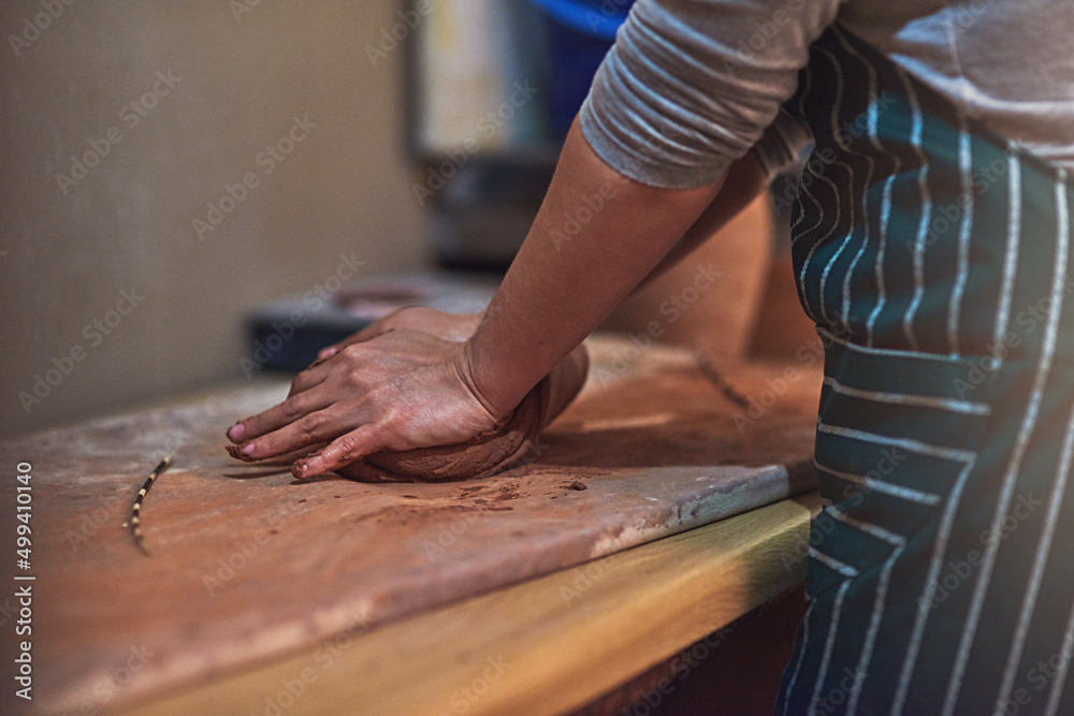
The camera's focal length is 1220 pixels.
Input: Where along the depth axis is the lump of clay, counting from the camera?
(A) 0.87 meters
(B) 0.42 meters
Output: (A) 0.87 meters
